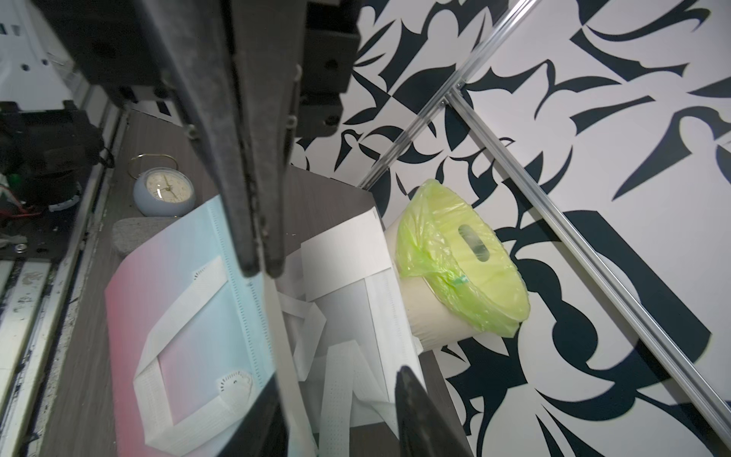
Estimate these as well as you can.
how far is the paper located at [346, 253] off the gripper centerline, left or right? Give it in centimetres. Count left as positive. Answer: 1.0
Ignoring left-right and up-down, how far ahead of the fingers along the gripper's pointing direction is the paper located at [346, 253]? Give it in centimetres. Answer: 23.5
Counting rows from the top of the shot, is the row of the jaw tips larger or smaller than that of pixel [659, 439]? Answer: smaller
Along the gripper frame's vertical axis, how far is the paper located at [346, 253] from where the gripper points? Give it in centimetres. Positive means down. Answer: 9.2
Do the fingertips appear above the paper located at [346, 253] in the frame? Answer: no
